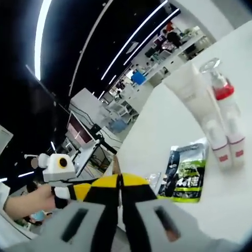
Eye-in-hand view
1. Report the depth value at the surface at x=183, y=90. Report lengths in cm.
~14.5 cm.
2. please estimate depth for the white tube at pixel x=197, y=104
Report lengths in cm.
~14.6 cm.
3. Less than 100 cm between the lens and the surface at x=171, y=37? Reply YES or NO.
NO.
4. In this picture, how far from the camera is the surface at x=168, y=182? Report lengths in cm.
~22.8 cm.
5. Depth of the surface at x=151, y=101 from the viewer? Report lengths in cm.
~85.5 cm.
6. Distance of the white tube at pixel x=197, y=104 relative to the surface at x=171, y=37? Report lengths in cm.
~409.5 cm.
